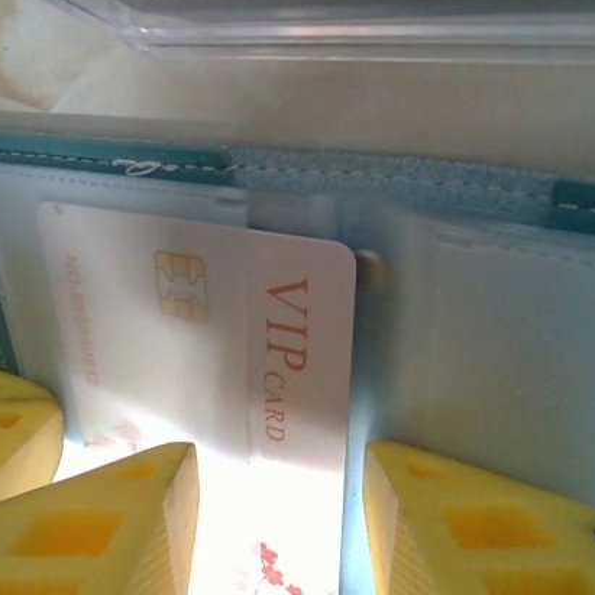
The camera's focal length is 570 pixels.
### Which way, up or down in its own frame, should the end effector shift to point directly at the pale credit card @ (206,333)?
Move the gripper up.

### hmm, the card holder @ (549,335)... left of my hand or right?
The card holder @ (549,335)? right.

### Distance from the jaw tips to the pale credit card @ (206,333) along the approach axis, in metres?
That'd be 0.006 metres.

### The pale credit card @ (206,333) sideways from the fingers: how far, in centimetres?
Probably 1.2 centimetres left.

